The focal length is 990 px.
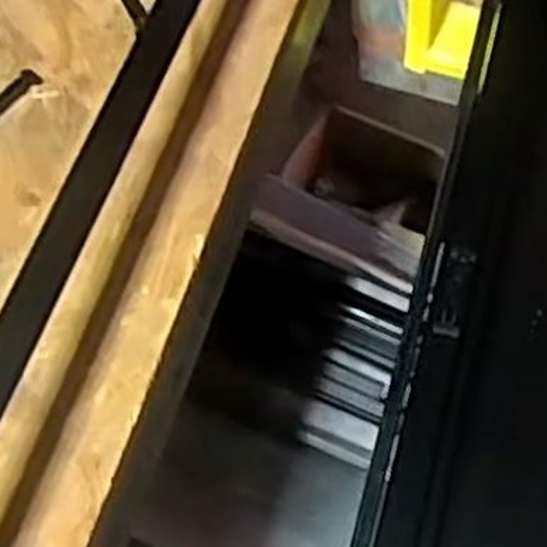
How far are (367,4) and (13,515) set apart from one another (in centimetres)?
30.0

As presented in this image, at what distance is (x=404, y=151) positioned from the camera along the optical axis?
1.163 metres

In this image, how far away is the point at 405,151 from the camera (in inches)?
45.72

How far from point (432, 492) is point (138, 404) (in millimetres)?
107

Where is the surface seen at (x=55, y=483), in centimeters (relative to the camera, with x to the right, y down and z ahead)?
(-7.5, 7.2, 34.1)

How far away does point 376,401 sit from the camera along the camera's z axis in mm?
760

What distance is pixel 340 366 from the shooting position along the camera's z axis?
30.33 inches

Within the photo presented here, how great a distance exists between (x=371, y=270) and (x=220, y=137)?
43.0cm

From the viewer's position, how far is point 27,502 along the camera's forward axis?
13.43 inches

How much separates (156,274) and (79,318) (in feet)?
0.107

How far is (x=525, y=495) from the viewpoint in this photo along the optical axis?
32.8 cm

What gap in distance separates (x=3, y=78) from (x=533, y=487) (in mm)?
257

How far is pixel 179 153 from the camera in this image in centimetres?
38.4

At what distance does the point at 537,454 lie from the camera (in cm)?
33.1

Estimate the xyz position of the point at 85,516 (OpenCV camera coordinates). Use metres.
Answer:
(-0.063, 0.082, 0.334)

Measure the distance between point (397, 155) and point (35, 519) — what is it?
89.6 cm

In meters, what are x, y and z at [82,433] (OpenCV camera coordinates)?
(-0.066, 0.056, 0.346)

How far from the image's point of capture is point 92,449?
344 millimetres
